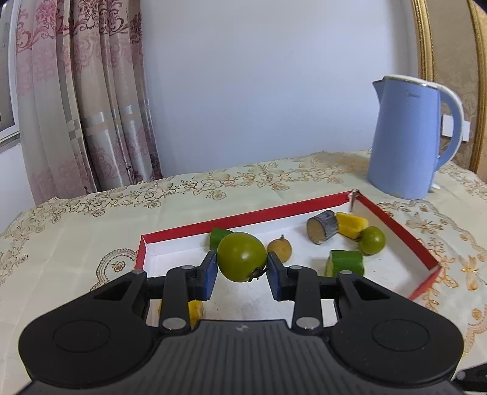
Set the gripper width for the green tomato: how wide is it? Answer in centimetres.
Approx. 3.3 centimetres.
How far apart, point to point, are the green tomato at (x=241, y=257) and the blue kettle at (x=411, y=136)? Answer in centimetres.
Approx. 38.8 centimetres.
Need the closer of the blue kettle and the green tomato to the camera.
The green tomato.
